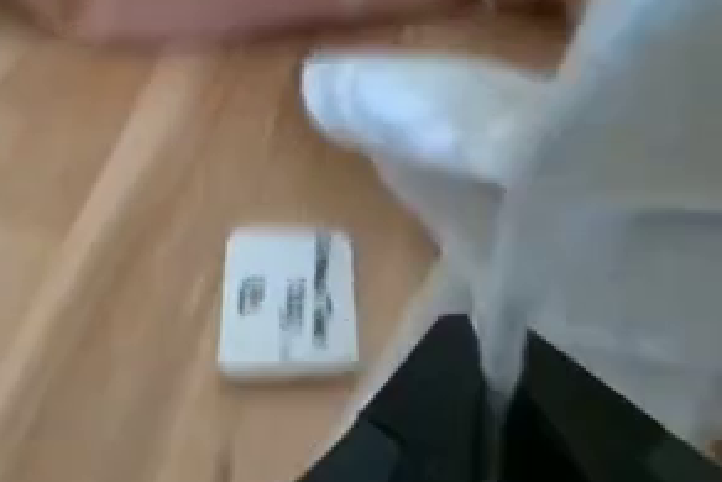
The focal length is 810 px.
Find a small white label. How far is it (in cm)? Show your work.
Position in the image: (290, 302)
Edge pixels: (221, 302), (354, 302)
Size in the image = 354 − 221 = 133 px
True size ≈ 3.5 cm
Depth = focal length × true size / size in the image = 810 × 3.5 / 133 = 21.3 cm
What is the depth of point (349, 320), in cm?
20.9
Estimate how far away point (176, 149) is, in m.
0.25
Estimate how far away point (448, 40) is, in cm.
30.2
